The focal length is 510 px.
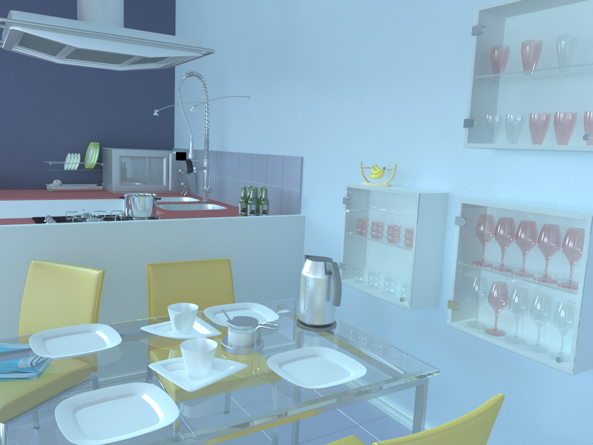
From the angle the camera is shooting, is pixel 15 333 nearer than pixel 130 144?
Yes

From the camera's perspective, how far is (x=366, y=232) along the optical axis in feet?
7.09

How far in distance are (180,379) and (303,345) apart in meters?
0.42

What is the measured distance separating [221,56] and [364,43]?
1.63m

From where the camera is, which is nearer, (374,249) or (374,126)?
(374,249)

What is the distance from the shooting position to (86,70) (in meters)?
4.16

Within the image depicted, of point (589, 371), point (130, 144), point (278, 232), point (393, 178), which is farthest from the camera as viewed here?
point (130, 144)

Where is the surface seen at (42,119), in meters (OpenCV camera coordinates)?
(-2.00, -0.81, 4.04)

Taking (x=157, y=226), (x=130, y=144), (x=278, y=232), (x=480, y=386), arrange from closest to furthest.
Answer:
1. (x=480, y=386)
2. (x=157, y=226)
3. (x=278, y=232)
4. (x=130, y=144)

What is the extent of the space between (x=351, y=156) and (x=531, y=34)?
1092 mm

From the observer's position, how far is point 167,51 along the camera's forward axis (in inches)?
92.1

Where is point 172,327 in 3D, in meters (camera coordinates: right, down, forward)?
(-0.37, 0.32, 1.55)

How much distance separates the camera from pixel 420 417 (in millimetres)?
1434

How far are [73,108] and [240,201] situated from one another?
209 centimetres

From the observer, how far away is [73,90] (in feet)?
13.5

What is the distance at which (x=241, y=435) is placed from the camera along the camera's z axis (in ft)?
3.67

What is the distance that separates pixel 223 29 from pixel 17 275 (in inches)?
90.3

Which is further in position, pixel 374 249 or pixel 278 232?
pixel 278 232

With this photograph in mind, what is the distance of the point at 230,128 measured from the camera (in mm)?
3623

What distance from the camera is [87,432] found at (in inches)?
39.5

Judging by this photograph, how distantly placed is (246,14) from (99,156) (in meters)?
1.82

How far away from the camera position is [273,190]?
3.11 meters

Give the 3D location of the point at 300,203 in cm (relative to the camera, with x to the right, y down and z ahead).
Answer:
(2, -11, 287)
